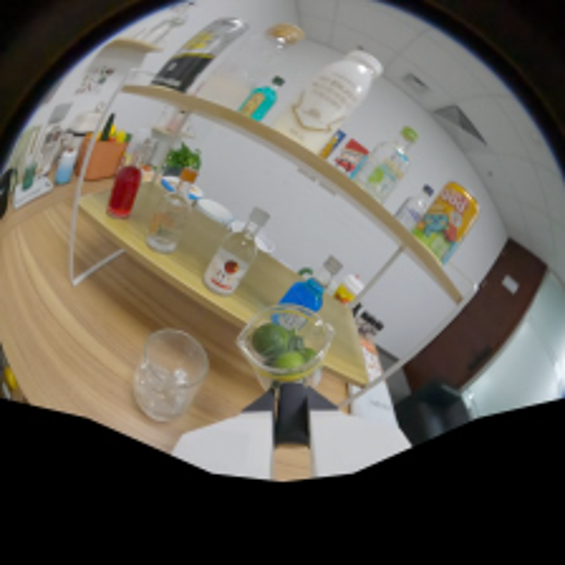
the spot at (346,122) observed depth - 150 centimetres
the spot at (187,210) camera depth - 21 centimetres
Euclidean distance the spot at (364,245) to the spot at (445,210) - 198 centimetres
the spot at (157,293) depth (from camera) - 38 centimetres
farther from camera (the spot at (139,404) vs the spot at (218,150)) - The spot at (218,150)
